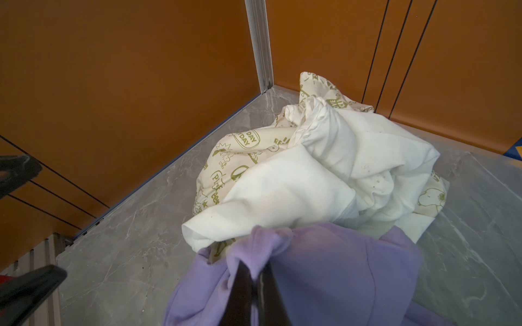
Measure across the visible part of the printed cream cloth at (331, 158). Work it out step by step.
Real size: about 32.8 cm
Edges: (202, 169), (436, 150)
Size in pixels = sqrt((436 - 202)^2 + (169 - 150)^2) = 235 px
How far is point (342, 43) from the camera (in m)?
0.448
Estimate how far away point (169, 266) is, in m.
0.327
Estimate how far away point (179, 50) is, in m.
0.456
